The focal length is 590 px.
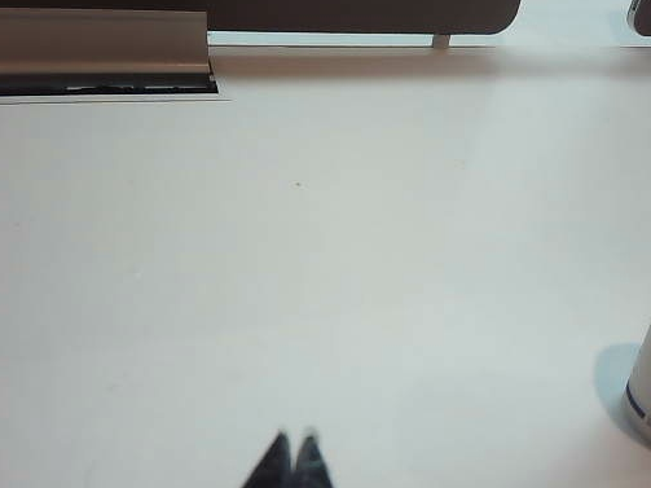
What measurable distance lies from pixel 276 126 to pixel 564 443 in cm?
38.5

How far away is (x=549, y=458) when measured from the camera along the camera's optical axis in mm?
305

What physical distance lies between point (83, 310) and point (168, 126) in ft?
0.794

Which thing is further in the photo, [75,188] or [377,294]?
[75,188]

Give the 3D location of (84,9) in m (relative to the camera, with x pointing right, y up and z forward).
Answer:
(-0.253, 0.247, 0.625)

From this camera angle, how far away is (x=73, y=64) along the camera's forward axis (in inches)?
25.23

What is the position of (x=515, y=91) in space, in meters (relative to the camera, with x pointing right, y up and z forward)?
(0.231, 0.186, 0.700)

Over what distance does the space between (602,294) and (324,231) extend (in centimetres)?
20.5

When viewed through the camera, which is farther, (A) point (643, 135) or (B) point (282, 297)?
(A) point (643, 135)

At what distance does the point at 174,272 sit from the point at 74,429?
122 mm

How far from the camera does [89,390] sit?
0.318 meters

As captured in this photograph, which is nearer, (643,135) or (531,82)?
(643,135)

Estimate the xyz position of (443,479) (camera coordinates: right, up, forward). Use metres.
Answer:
(0.058, -0.116, 0.292)

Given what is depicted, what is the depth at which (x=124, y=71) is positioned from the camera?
2.104 ft

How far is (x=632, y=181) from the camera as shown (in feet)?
1.790

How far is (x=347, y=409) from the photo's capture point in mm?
320

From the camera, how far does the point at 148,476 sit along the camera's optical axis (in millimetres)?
283

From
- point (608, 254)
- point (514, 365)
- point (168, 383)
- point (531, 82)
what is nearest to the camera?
point (168, 383)

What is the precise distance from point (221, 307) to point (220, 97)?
30.9 centimetres

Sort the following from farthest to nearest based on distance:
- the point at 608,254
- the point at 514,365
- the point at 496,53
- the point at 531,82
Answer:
the point at 496,53, the point at 531,82, the point at 608,254, the point at 514,365

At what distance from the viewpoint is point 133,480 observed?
28.1cm

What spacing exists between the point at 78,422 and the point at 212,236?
0.535 ft

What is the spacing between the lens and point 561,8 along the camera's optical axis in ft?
3.351
